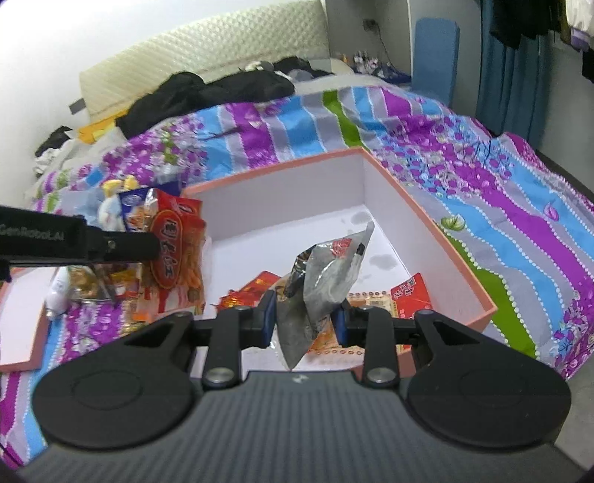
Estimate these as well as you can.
Is the pink box at x=418, y=240 in front of the crumpled silver packet at x=327, y=279, as seen from the camera? Write 1 for yes and 0 for no.

0

The spot at x=201, y=65 from the crumpled silver packet at x=327, y=279, distance, in cm? Don't use digits.

One hundred ninety-six centimetres

What's the camera's distance to the spot at x=523, y=130, in cm? Don't use digits.

One hundred forty-eight centimetres

